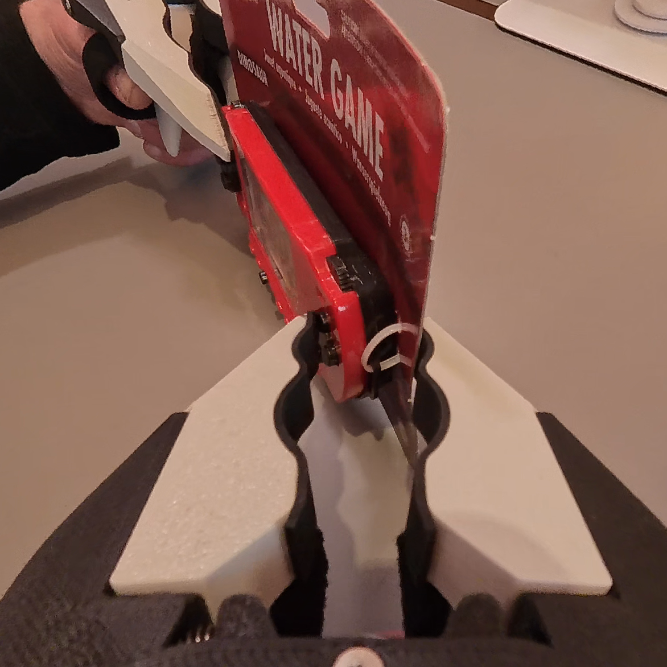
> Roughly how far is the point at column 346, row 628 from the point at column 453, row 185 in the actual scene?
24.0 cm
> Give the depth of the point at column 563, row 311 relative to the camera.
Approximately 20.9 cm.
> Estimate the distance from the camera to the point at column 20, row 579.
The camera is 6.4 cm from the point at column 20, row 579.
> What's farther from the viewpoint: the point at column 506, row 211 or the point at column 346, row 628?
The point at column 506, row 211 sits farther back.
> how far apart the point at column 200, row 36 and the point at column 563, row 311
Close to 23.6 cm.
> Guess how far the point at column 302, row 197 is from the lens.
I'd estimate 16.0 cm.
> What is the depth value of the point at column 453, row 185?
The point at column 453, row 185 sits about 27.9 cm away.
